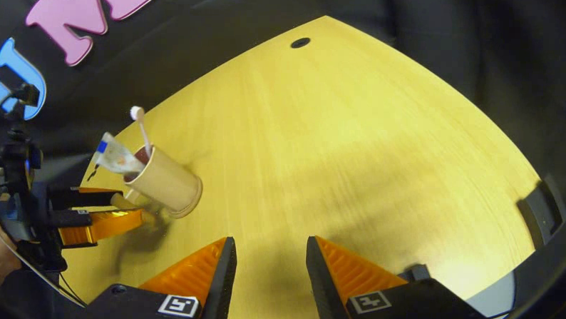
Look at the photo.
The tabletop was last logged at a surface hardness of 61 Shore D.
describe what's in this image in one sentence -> A wrist-camera view of a yellow wooden tabletop where another black and orange gripper at the left is at a tan cup holding a toothbrush and a tube.
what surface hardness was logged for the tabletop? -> The tabletop's logged surface hardness was 61 Shore D.
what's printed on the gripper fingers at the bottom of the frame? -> white square markers with digits
Estimate the distance from the camera to the cup located at x=167, y=184. (in mm) -> ~288 mm
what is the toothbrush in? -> a tan cup
Please give distance of the cup located at x=167, y=184 from pixel x=203, y=104. (in mm) -> ~299 mm
How far away does pixel x=289, y=51 sit from the point where this was shot? (in mm) -> ~487 mm
